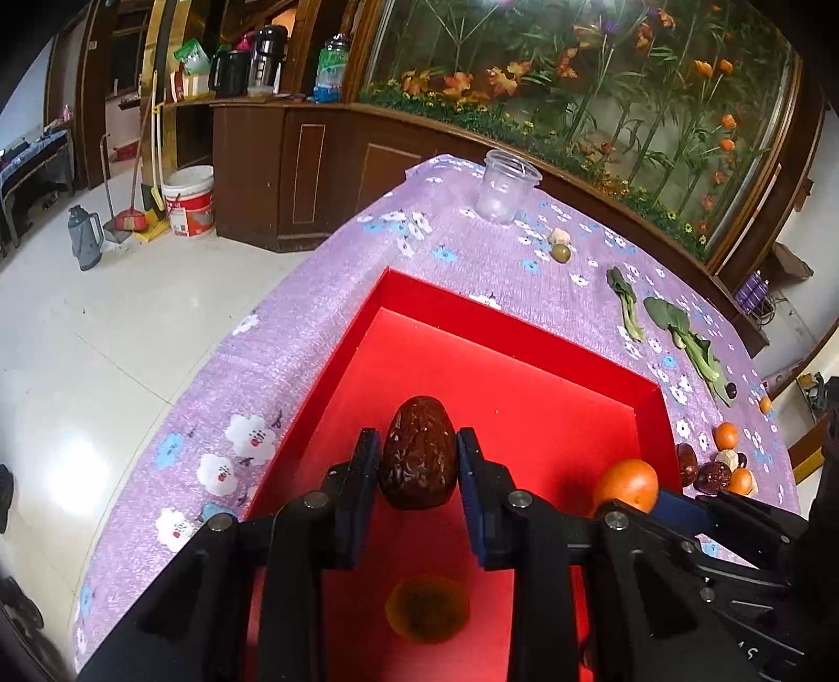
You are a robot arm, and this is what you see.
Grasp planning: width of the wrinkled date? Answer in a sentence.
The span of the wrinkled date from edge to edge is 2.6 cm.
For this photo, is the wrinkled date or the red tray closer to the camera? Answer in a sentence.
Looking at the wrinkled date and the red tray, what sits nearer the lens is the wrinkled date.
